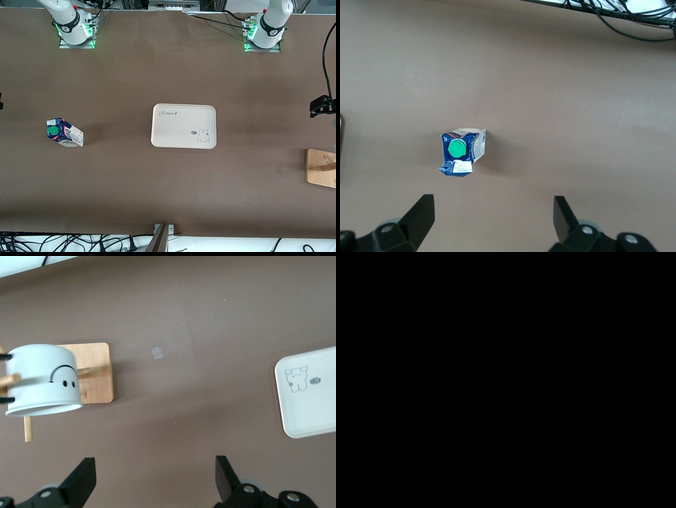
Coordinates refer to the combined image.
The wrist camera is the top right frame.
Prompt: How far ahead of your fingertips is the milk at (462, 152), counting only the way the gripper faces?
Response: 20.2 centimeters

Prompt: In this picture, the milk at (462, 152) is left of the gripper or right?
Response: left

